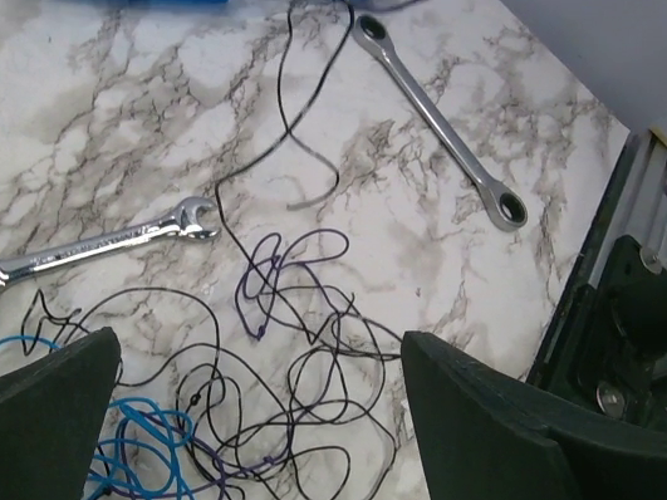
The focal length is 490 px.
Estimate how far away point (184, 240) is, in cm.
29.6
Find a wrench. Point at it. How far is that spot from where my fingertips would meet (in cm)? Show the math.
Where the fingertips would meet: at (262, 345), depth ≈ 14.9 cm
Wrench: at (504, 207), depth ≈ 42.3 cm
Forward = object depth - fingertip depth = 42.3 - 14.9 = 27.4 cm
Right of the fingertips ≈ 19.7 cm
Down from the fingertips ≈ -8.4 cm
Total distance = √(forward² + right² + down²) = √(27.4² + 19.7² + (-8.4)²) = 34.8 cm
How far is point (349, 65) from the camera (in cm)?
41.7
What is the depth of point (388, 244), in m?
0.360
